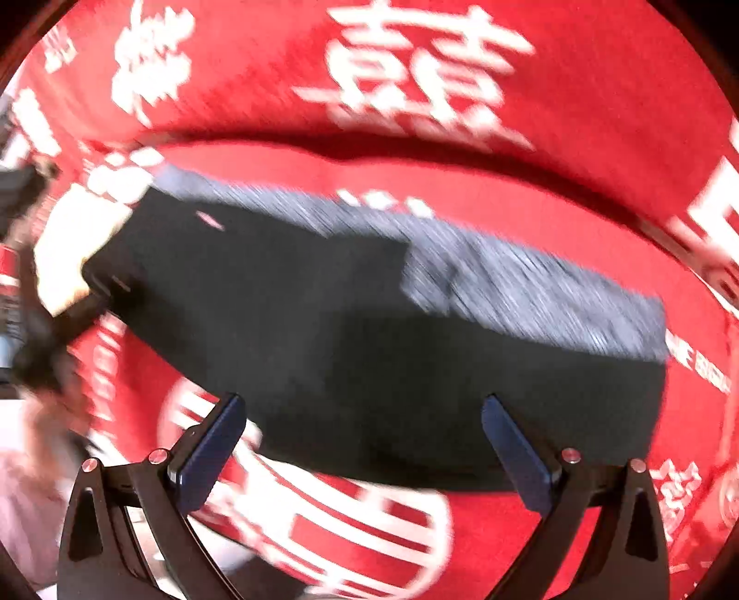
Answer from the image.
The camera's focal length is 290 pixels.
Give me the range from the camera to the sofa seat at (370, 522). (in centimeters) Depth: 16.5 cm.
What is the depth value of the pants at (370, 333) in centimeters? Looks like 18.9 cm.
For the log: distance between the pants at (370, 333) and the sofa seat at (370, 522) in centimeters? Around 13.9 cm.
